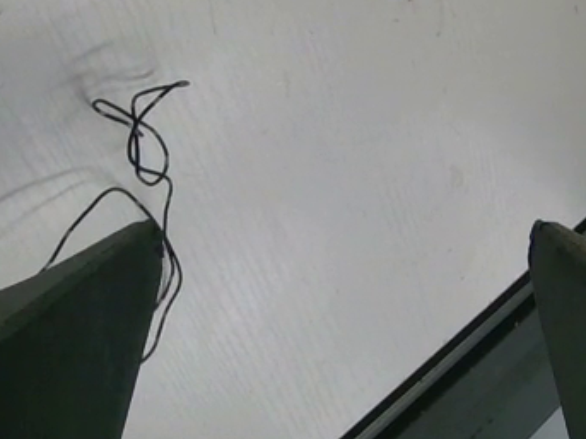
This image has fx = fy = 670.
1. How far does the spot at (257,262) lie from the point of view of this shot?
0.328 m
2. Find the distance between the spot at (87,323) and the camera.
0.113 m
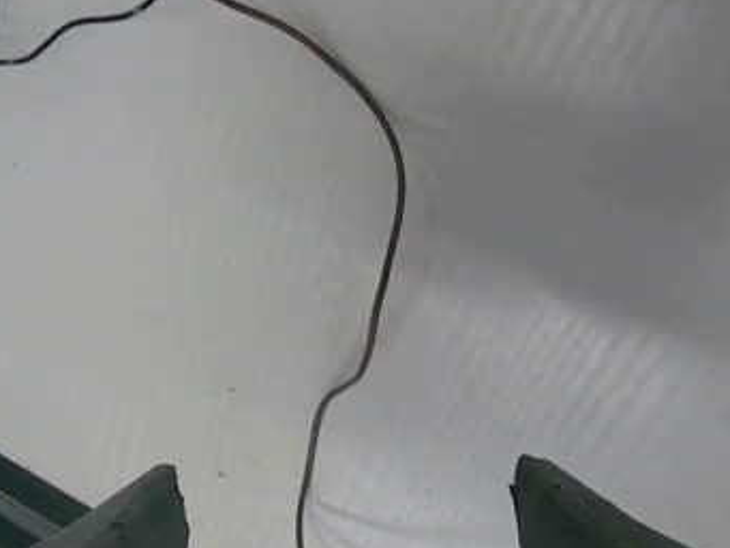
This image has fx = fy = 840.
3. How far does the spot at (281,424) lie from the point of view of this shot?
0.225 m
4. Find the distance between the spot at (317,484) and the camera.
0.227 m
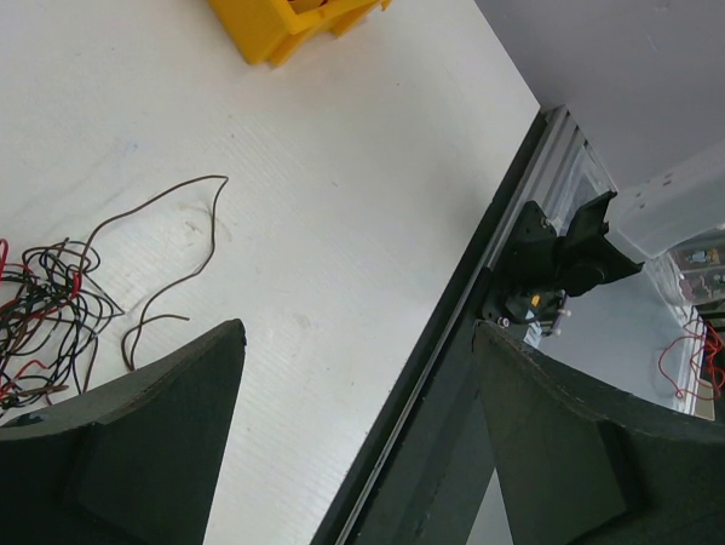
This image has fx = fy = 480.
5. How far does the spot at (529,382) lie from the point of view of this shot?
0.099 m
6. Find the distance between the spot at (224,202) and the camera.
0.373 m
